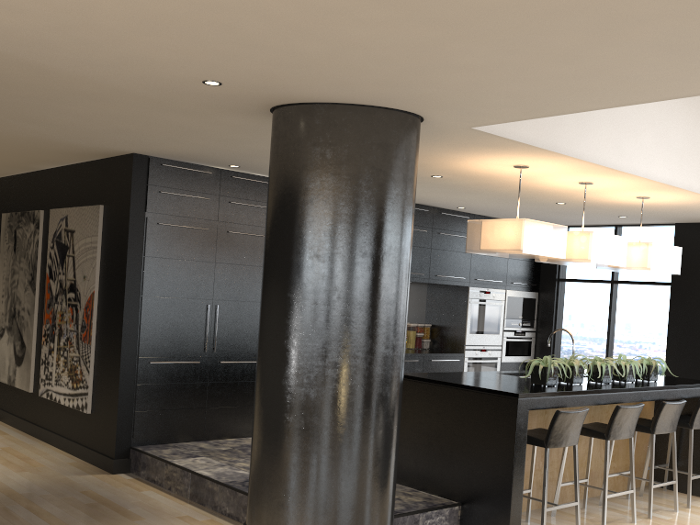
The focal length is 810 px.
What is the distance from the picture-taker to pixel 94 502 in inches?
233

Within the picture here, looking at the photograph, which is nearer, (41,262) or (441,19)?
(441,19)

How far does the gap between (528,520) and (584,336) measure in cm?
459

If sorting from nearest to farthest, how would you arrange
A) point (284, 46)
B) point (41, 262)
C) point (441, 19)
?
1. point (441, 19)
2. point (284, 46)
3. point (41, 262)

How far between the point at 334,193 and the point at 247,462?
2.95 meters

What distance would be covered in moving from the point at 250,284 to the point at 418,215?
240 cm

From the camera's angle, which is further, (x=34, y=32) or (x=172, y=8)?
(x=34, y=32)

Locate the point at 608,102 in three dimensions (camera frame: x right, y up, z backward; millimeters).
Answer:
(1329, 821, -4212)

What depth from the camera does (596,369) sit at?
6581 millimetres

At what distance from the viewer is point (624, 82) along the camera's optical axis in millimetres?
3827

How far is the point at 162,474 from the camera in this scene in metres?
6.49

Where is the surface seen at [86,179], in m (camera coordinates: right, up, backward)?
(-2.45, 0.77, -7.61)

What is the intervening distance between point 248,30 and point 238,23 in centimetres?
9

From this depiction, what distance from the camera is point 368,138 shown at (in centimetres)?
464

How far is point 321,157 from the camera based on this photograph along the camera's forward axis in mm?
4643

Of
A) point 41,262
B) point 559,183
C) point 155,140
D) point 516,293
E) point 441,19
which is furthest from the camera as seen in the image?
point 516,293

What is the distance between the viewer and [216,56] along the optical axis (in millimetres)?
3871

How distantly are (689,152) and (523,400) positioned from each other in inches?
115

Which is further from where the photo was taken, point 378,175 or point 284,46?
point 378,175

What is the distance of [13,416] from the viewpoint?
8.62 metres

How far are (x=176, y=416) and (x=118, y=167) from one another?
2.25 metres

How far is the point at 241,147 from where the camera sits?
6.31 metres

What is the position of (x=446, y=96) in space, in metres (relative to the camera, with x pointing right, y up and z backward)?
(0.51, 0.87, -4.33)
